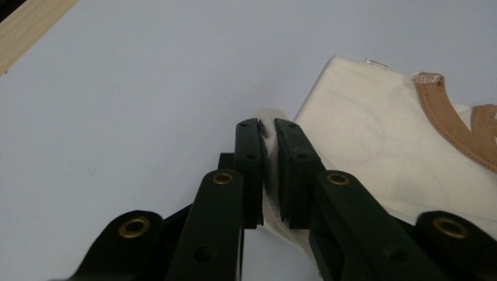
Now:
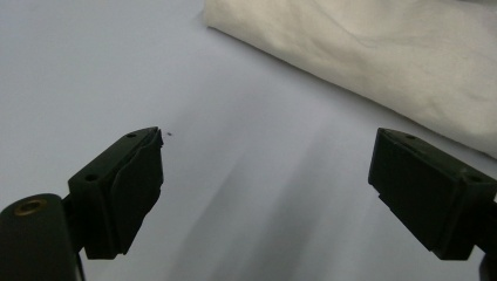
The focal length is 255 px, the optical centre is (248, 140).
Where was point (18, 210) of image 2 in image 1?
on the gripper
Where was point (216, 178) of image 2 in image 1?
out of view
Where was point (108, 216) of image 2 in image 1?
on the gripper
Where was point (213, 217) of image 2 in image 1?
out of view
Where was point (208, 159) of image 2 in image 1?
out of view
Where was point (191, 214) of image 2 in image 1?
out of view
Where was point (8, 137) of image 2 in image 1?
out of view
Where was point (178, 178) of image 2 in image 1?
out of view
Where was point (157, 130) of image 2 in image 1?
on the gripper
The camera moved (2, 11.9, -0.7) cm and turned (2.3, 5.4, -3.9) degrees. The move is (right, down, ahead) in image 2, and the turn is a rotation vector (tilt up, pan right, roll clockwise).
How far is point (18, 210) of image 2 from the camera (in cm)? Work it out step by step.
Same point in image 1: it moves with the camera, so can't triangulate
Depth ≈ 6.1 cm
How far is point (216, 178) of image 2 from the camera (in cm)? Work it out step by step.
Same point in image 1: out of view, so can't triangulate
Depth ≈ 13.6 cm
